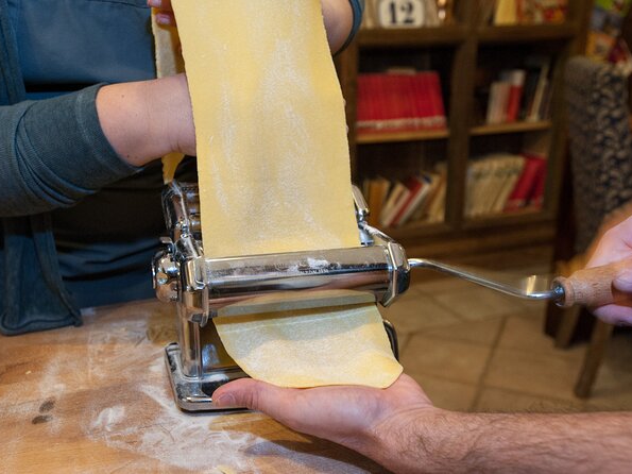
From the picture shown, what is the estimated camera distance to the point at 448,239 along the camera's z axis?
285 cm

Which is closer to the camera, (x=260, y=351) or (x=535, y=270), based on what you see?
(x=260, y=351)

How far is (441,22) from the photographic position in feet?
8.58

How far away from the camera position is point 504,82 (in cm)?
286

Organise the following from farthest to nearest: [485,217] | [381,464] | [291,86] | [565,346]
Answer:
1. [485,217]
2. [565,346]
3. [291,86]
4. [381,464]

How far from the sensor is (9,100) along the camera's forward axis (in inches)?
32.1

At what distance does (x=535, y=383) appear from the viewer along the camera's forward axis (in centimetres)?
206

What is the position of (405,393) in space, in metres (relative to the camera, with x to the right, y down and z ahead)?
(0.09, 0.15, 0.62)

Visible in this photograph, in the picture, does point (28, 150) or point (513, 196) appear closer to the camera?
point (28, 150)

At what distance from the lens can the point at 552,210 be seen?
2990 mm

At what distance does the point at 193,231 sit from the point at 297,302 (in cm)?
13

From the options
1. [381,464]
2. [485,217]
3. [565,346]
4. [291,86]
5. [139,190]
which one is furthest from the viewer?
[485,217]

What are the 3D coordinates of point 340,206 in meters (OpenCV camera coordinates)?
(0.03, -0.03, 0.71)

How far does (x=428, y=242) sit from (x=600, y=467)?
235cm

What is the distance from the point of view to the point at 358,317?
0.69 meters

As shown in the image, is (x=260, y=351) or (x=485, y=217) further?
(x=485, y=217)

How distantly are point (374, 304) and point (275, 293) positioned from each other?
13 cm

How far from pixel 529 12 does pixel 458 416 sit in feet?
8.37

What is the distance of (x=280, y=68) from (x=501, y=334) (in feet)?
6.25

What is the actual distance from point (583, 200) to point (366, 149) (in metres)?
1.10

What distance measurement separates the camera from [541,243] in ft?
9.86

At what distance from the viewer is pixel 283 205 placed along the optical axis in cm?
69

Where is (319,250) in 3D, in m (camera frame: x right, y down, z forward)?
(0.00, 0.01, 0.65)
